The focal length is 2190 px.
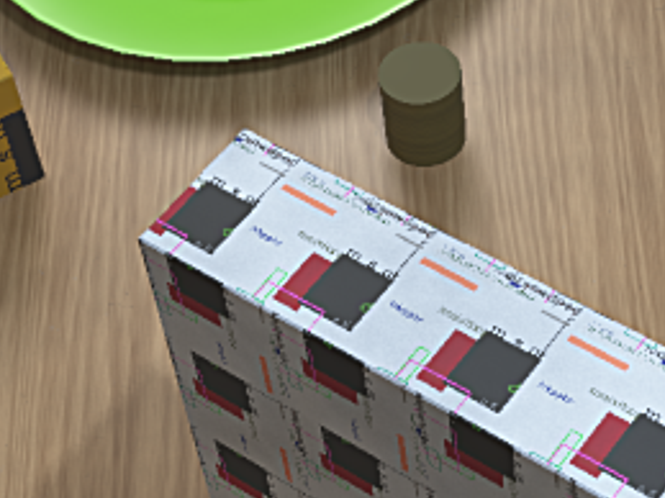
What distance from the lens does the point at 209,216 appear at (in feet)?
2.218

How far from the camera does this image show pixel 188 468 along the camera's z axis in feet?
2.830

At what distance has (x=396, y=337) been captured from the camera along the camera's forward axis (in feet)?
2.103

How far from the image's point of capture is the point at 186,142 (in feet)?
3.173

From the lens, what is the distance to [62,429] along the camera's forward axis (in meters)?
0.880
